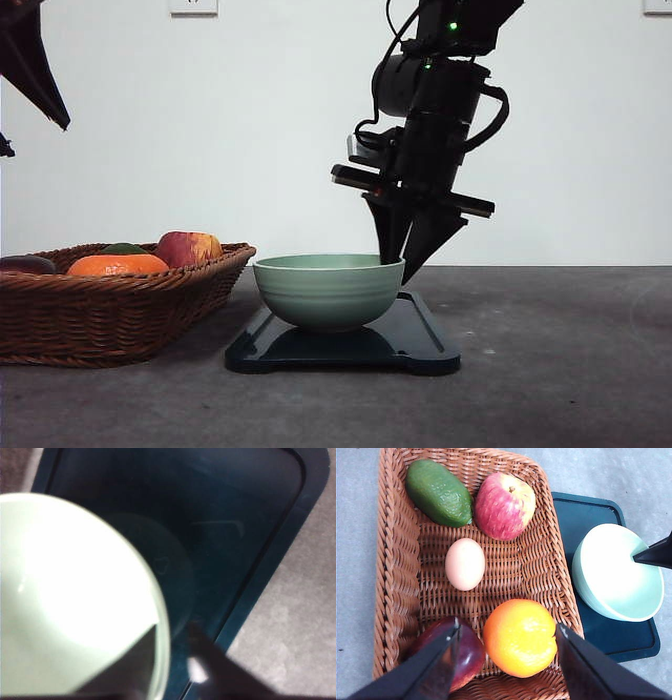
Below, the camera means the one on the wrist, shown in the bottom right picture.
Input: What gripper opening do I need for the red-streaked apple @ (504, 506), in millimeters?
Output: 67 mm.
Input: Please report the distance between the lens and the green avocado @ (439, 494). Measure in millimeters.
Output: 254 mm.
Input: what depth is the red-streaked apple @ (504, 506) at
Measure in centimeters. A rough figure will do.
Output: 26 cm.
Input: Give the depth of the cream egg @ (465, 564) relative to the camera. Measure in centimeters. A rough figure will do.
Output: 25 cm.
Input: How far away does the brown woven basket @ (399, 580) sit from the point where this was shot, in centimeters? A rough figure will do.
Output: 22 cm.
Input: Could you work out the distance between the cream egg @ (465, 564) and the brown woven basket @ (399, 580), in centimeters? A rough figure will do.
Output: 6 cm.
